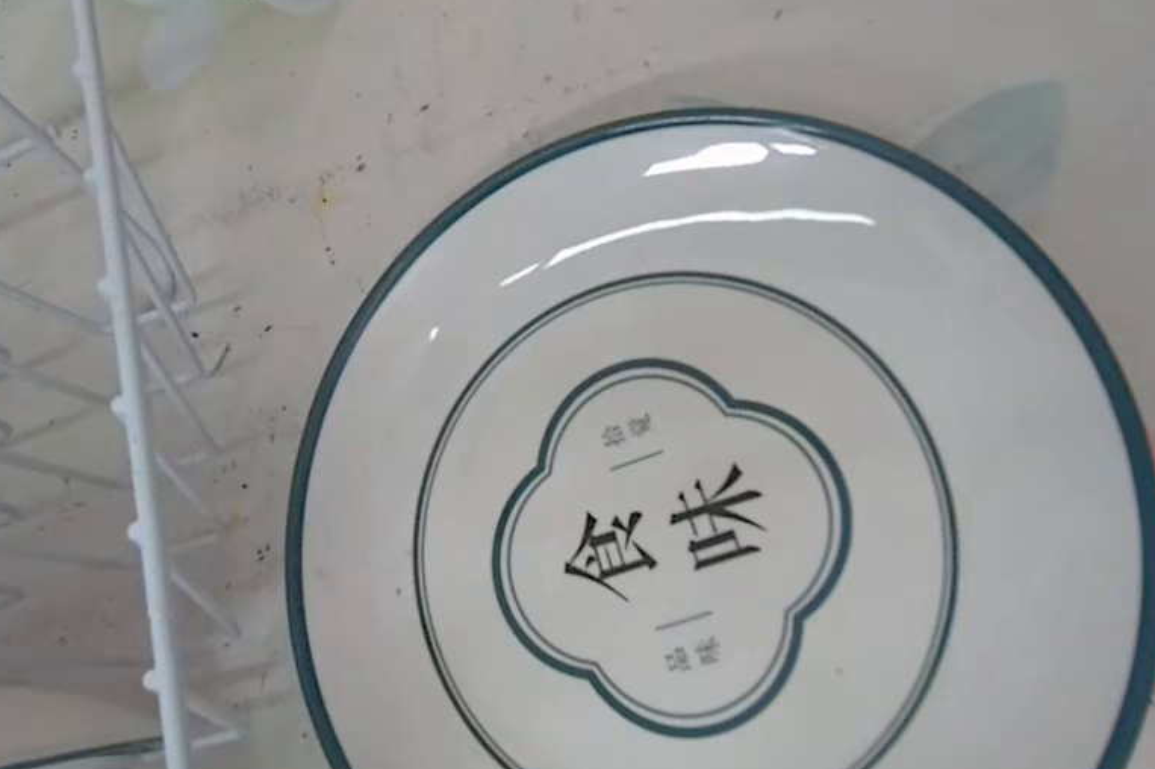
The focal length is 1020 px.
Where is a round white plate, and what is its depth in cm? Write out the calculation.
Position in the image: (725, 536)
Endpoints: (292, 635), (1154, 491)
Size in pixels = √((1154 − 292)² + (635 − 491)²) = 874 px
Physical size ≈ 19.4 cm
Depth = focal length × physical size ÷ size in pixels = 1020 × 19.4 ÷ 874 = 22.6 cm
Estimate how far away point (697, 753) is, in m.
0.24
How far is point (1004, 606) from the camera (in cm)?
21.5
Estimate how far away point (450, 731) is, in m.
0.26
